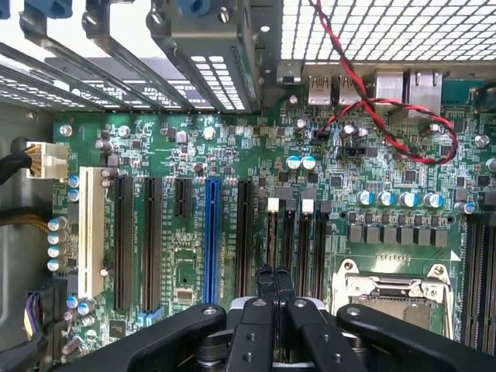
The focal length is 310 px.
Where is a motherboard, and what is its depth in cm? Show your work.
Position in the image: (176, 203)
Opposite edges: (54, 232), (477, 209)
Apparent size = sqrt((477 - 54)^2 + (232 - 209)^2) = 424 px
Physical size: about 27.1 cm
Depth = focal length * physical size / apparent size = 310 * 27.1 / 424 = 19.8 cm
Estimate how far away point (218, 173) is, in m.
0.201
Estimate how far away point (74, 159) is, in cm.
20.8
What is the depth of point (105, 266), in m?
0.200
